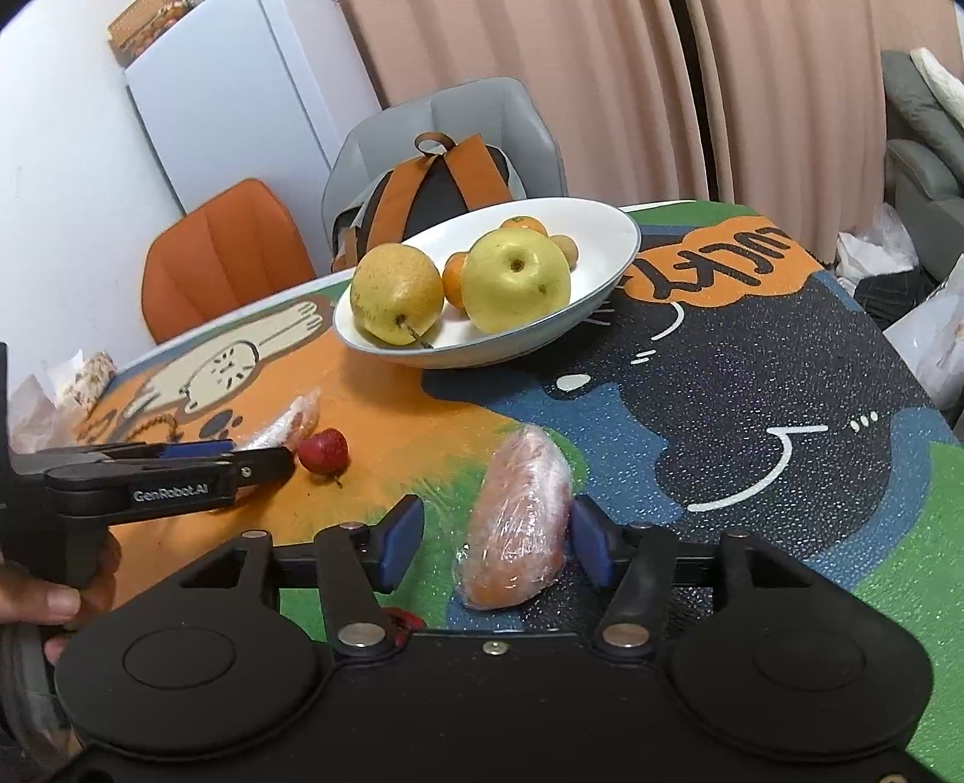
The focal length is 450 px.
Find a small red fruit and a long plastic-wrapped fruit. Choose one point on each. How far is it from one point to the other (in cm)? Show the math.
Small red fruit: pixel (323, 452), depth ≈ 21.3 cm
Long plastic-wrapped fruit: pixel (513, 556), depth ≈ 13.9 cm
Gap in the image plane ≈ 9.5 cm
Depth gap = 21.3 - 13.9 = 7.4 cm
Total distance = sqrt(gap in the image plane^2 + depth gap^2) = sqrt(9.5^2 + 7.4^2) = 12.0 cm
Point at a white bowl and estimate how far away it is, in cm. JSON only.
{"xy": [604, 232], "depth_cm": 28.2}
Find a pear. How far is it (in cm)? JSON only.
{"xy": [396, 297], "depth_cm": 24.2}
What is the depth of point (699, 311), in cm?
23.8
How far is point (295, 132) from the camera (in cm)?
85.9
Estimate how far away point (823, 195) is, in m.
1.19
